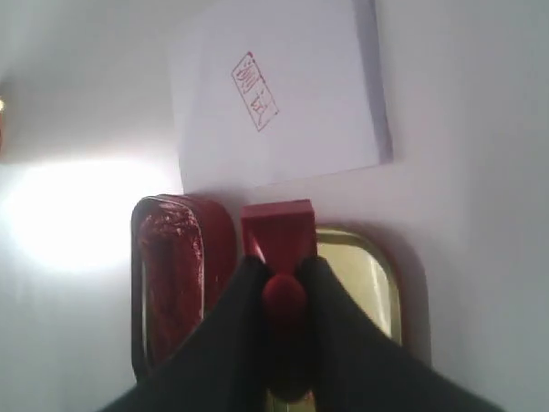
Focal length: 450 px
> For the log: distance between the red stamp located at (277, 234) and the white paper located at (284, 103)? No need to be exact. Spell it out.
one hundred twenty-eight millimetres
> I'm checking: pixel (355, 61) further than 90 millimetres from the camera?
yes
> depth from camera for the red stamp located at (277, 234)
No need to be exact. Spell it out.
one hundred thirteen millimetres
